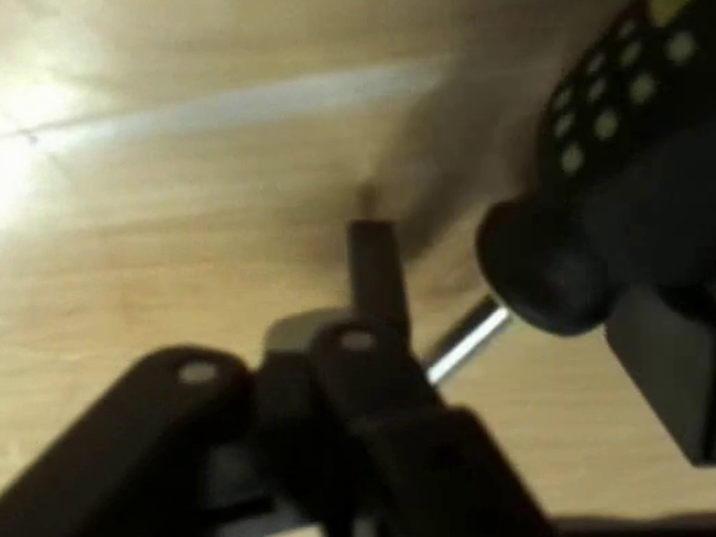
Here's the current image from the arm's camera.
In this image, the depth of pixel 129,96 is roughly 16.1 cm.
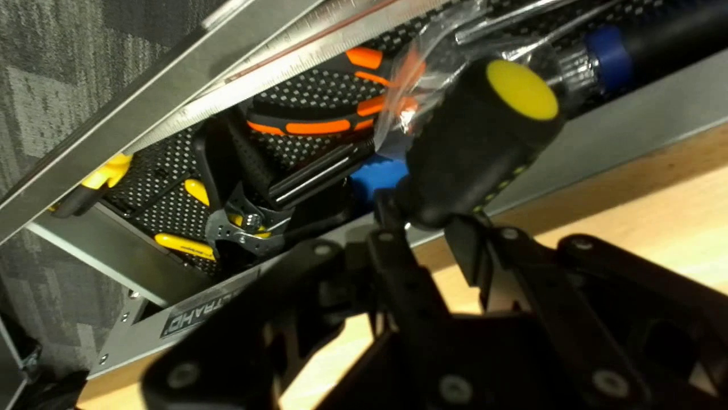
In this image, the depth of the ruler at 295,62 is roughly 23.3 cm.
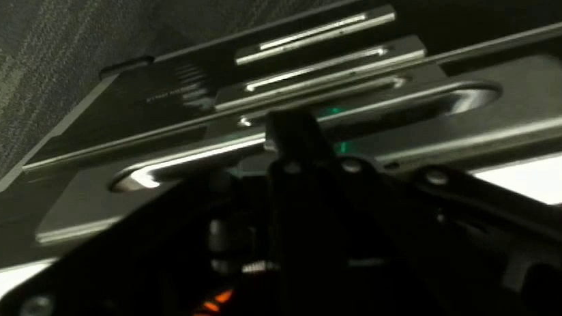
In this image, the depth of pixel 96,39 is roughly 105.1 cm.
